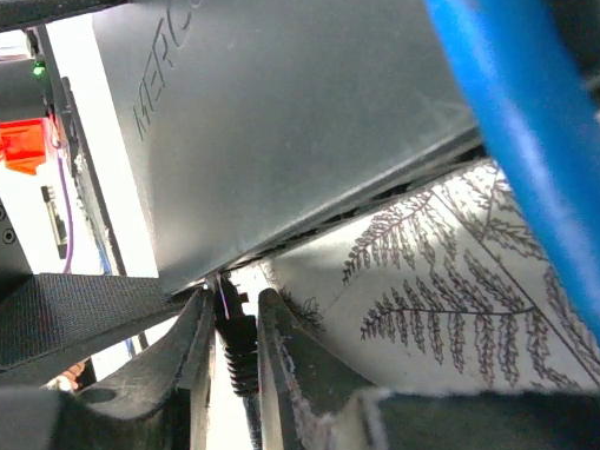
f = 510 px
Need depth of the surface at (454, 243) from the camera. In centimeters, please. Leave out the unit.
8.4

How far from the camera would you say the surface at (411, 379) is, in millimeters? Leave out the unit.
101

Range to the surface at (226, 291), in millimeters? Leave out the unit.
141

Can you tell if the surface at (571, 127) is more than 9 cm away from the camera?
no

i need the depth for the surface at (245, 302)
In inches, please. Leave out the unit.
5.7

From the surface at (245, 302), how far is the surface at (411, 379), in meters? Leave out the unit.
0.059

